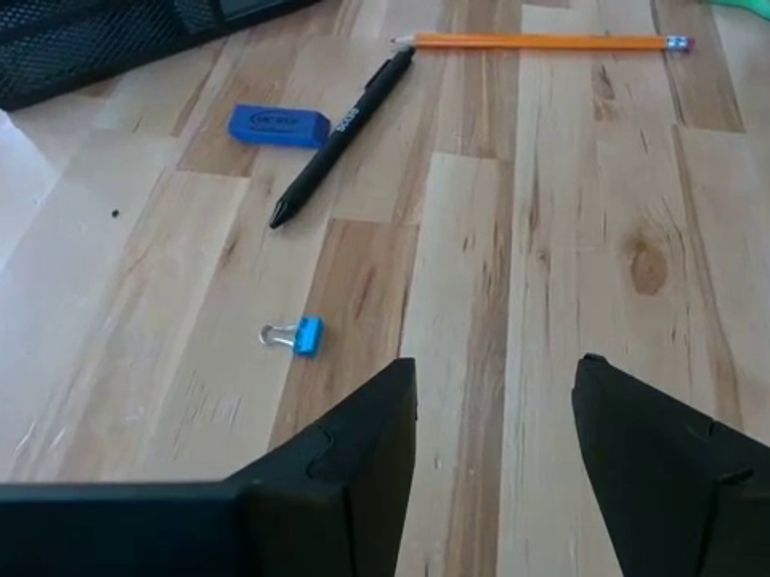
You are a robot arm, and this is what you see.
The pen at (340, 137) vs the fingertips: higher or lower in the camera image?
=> higher
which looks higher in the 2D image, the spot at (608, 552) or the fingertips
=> the fingertips
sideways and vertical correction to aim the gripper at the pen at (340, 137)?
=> left by 6.9 cm and up by 4.0 cm
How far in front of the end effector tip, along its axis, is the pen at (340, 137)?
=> 17.6 cm
